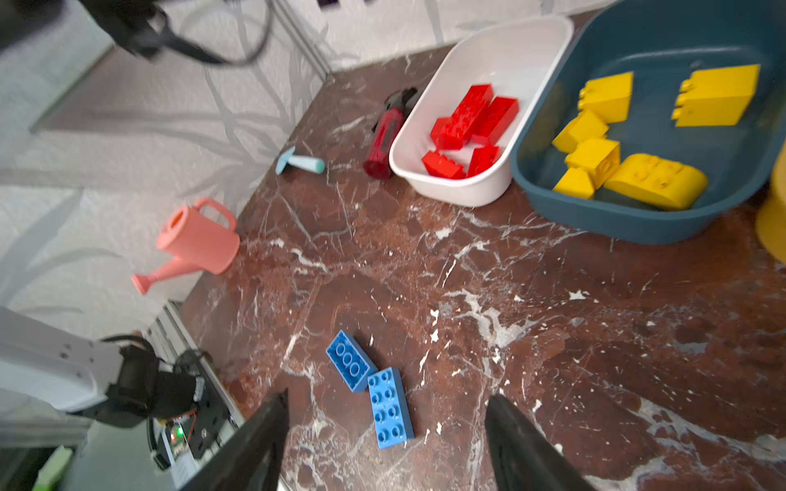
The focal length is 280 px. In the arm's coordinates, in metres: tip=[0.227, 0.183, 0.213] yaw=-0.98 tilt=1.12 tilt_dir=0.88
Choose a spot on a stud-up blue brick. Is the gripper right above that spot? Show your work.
Stud-up blue brick: at (386, 389)
Where the gripper would land: (498, 424)
Offset right in the picture ≈ -0.100 m
Offset up in the picture ≈ 0.031 m
Picture right, in the arm's axes = (cos(yaw), sin(yaw)) = (cos(-0.98), sin(-0.98)) = (0.557, -0.830)
Picture up, in the arm's axes = (-sin(yaw), cos(yaw)) = (0.830, 0.557)
Move = offset right × picture right + offset up × picture up = -0.100 × (0.557, -0.830) + 0.031 × (0.830, 0.557) = (-0.030, 0.100) m
New position = tip + move = (0.227, 0.183) + (-0.030, 0.100) = (0.197, 0.283) m
Distance to move = √((-0.030)² + 0.100²) = 0.104 m
Lined up (within 0.02 m)? 0.104 ≥ 0.02, so no
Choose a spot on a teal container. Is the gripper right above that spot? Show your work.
Teal container: at (659, 39)
Where the gripper would land: (498, 424)
Offset right in the picture ≈ 0.247 m
Offset up in the picture ≈ 0.329 m
Picture right, in the arm's axes = (cos(yaw), sin(yaw)) = (cos(-0.98), sin(-0.98)) = (0.557, -0.830)
Picture up, in the arm's axes = (-sin(yaw), cos(yaw)) = (0.830, 0.557)
Move = offset right × picture right + offset up × picture up = 0.247 × (0.557, -0.830) + 0.329 × (0.830, 0.557) = (0.411, -0.022) m
New position = tip + move = (0.227, 0.183) + (0.411, -0.022) = (0.638, 0.161) m
Distance to move = √(0.411² + (-0.022)²) = 0.412 m
Lined up (within 0.02 m)? 0.412 ≥ 0.02, so no
